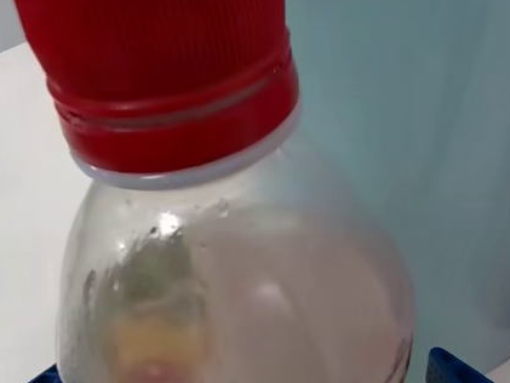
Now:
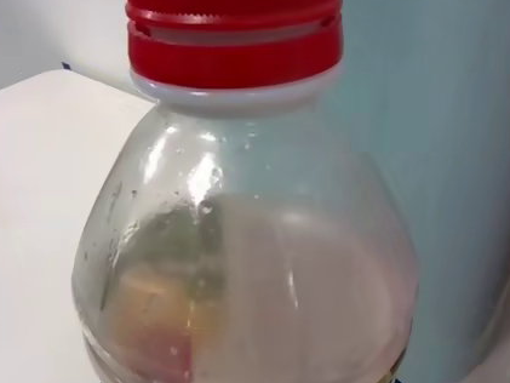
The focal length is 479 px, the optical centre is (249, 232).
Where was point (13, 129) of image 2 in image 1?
[11, 94]
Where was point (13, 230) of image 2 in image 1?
[10, 200]
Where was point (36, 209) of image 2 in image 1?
[35, 177]
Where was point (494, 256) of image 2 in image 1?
out of view
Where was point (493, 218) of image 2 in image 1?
out of view
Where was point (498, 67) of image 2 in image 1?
out of view
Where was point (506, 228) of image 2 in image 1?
out of view
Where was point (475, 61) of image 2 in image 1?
out of view
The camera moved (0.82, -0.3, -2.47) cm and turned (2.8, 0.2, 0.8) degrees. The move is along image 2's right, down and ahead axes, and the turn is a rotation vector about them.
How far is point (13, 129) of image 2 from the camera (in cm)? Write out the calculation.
In image 1: (11, 94)
Lens distortion: small
Without the rotation = (11, 94) rotated by (-2.8, -0.2, -0.8) degrees = (10, 122)
Disparity in y = 122 - 129 = -7 px, too small to triangulate
Estimated depth ≈ 57.5 cm
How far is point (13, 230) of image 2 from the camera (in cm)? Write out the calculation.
In image 1: (10, 200)
Lens distortion: small
Without the rotation = (10, 200) rotated by (-2.8, -0.2, -0.8) degrees = (8, 227)
Disparity in x = 8 - 13 = -5 px, too small to triangulate
Estimated depth ≈ 41.2 cm
